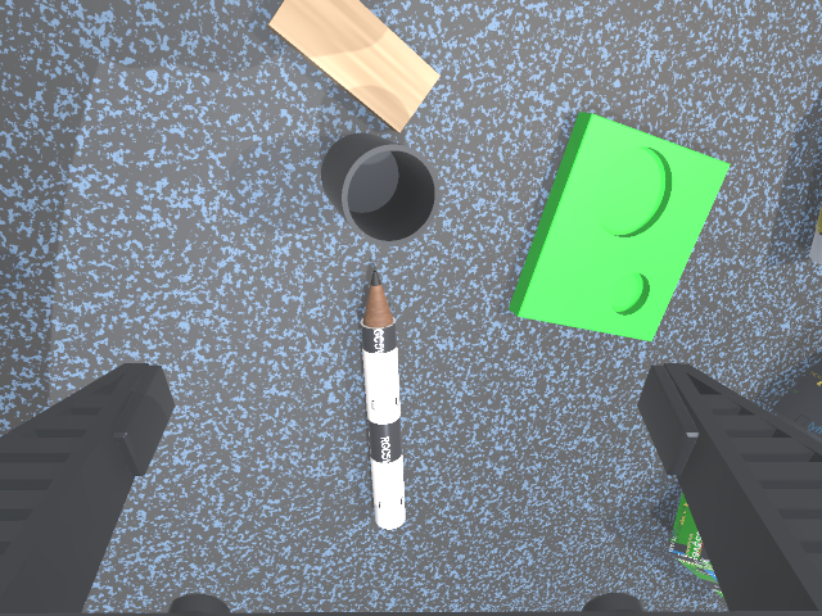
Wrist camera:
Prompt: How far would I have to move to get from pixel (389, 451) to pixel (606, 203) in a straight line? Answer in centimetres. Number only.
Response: 16

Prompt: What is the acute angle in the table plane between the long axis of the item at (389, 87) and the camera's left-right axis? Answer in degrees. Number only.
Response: 38

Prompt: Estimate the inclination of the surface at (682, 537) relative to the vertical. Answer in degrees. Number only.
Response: 0

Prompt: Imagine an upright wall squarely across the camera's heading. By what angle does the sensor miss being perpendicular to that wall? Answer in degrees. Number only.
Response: 28

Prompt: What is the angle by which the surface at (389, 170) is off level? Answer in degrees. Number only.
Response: 1

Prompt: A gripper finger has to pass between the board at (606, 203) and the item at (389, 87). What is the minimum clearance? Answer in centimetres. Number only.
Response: 7

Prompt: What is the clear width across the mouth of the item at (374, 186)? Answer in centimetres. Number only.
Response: 3

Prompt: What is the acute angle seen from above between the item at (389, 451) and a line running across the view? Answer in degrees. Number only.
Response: 88

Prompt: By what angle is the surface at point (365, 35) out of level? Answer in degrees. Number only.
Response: 0

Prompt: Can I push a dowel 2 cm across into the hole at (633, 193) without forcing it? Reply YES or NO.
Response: YES

